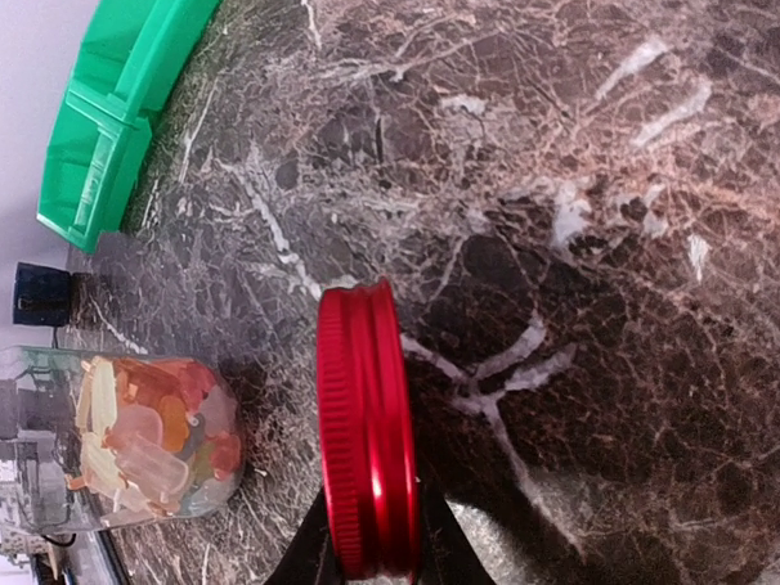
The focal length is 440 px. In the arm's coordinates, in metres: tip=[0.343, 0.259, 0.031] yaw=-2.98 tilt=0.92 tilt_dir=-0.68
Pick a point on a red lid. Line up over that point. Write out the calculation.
Red lid: at (367, 442)
Going straight down, the gripper lands at: (430, 482)
Offset right in the picture: about 0.016 m, after correcting for the viewing angle (in raw pixels, the point is left of the landing spot)
Offset up in the picture: about 0.019 m
Picture right, in the arm's axes = (cos(yaw), sin(yaw)) = (cos(-2.98), sin(-2.98)) = (-0.987, -0.161)
Picture up, in the arm's axes = (-sin(yaw), cos(yaw)) = (0.161, -0.987)
Move = offset right * picture right + offset up * picture up = 0.016 * (-0.987, -0.161) + 0.019 * (0.161, -0.987) = (-0.013, -0.021) m
New position = tip + move = (0.343, 0.259) + (-0.013, -0.021) = (0.330, 0.238) m
Distance to move = sqrt((-0.013)^2 + (-0.021)^2) = 0.025 m
Lined up before the move (within 0.02 m)? 0.025 >= 0.02, so no
